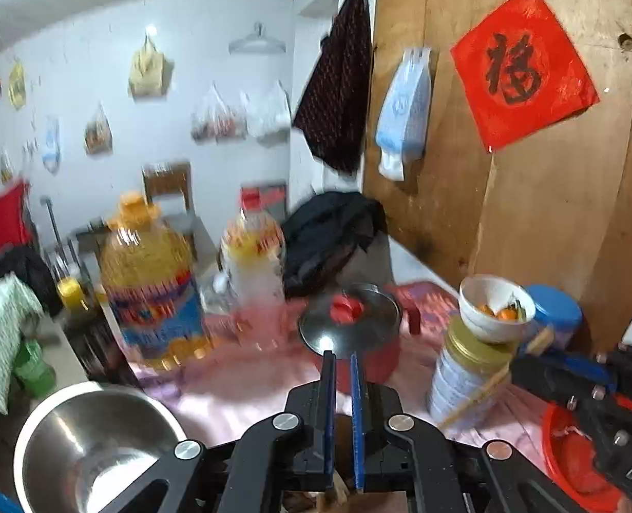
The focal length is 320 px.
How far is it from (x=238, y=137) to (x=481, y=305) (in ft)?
7.37

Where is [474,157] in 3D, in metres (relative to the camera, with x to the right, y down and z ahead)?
(0.388, -0.256, 0.690)

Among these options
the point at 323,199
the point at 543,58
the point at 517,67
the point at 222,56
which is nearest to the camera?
the point at 543,58

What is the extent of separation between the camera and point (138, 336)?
465 millimetres

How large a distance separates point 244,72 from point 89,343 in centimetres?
225.5

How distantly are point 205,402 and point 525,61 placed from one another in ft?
3.04

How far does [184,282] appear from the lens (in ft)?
1.58

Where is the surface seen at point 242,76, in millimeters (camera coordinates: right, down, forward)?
(-567, -1342, 2040)

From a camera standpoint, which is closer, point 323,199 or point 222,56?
point 323,199

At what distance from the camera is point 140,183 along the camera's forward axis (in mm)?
2132

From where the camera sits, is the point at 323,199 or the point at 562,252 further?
the point at 323,199

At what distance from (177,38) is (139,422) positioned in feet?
7.91

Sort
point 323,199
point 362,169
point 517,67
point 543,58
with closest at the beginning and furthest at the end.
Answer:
point 543,58 → point 517,67 → point 323,199 → point 362,169

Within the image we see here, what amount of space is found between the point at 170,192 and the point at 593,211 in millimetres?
2479

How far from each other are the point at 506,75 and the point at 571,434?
75.5cm

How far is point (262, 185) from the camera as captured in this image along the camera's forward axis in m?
2.50

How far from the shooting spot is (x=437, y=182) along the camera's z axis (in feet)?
2.78

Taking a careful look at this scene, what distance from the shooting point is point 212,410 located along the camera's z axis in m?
0.47

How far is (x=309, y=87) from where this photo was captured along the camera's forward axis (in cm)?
114.4

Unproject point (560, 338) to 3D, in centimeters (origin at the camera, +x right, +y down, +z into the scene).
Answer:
(42.9, 13.8, 42.1)

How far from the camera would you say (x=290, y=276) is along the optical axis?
41.85 inches

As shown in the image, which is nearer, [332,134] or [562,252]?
[562,252]

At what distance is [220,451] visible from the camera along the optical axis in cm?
7.1
